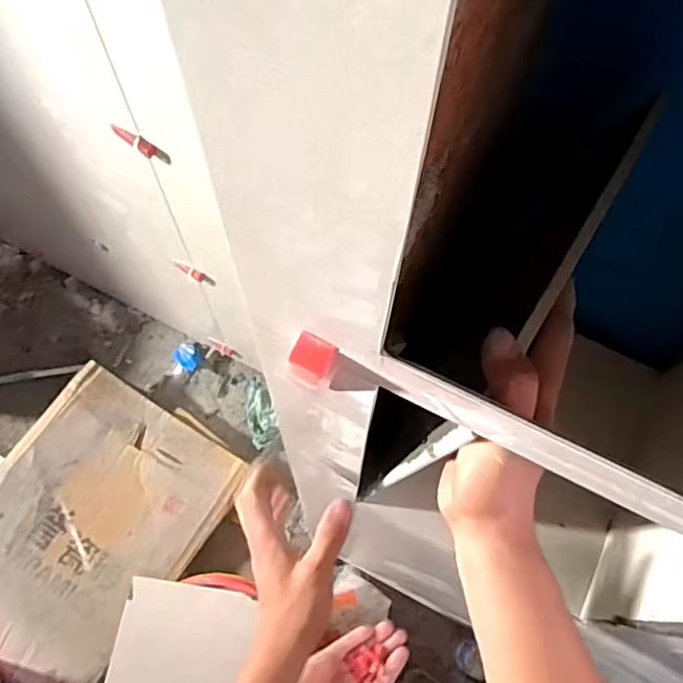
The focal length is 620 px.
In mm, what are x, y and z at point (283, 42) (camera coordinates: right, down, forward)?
(-15, -75, 155)

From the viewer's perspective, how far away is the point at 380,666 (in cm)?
65.6

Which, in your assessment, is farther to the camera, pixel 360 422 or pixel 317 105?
pixel 360 422

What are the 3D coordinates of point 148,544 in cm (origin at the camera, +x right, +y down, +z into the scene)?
(-43.3, 45.7, 139.4)

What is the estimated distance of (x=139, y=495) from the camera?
4.729 feet

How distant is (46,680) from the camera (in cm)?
128.5

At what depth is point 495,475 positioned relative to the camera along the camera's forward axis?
33.1cm

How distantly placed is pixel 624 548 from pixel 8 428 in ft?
4.77

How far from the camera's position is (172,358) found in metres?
1.60

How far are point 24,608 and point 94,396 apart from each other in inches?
18.56

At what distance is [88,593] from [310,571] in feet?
3.47

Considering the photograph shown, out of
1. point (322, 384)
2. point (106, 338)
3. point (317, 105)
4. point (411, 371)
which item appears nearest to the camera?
point (317, 105)

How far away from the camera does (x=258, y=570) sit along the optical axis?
0.50 m

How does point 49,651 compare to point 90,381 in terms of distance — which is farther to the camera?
point 90,381

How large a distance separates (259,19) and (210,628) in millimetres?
1111

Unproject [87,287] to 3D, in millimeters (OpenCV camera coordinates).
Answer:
(-705, -150, 1729)

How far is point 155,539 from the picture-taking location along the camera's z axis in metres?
1.40

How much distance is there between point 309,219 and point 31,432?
143.2 centimetres

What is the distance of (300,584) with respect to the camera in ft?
1.53

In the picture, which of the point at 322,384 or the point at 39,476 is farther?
the point at 39,476

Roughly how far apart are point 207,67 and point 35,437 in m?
1.45

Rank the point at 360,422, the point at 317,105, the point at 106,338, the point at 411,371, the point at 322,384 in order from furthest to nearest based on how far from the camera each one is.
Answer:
the point at 106,338
the point at 360,422
the point at 322,384
the point at 411,371
the point at 317,105

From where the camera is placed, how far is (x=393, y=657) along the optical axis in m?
0.66
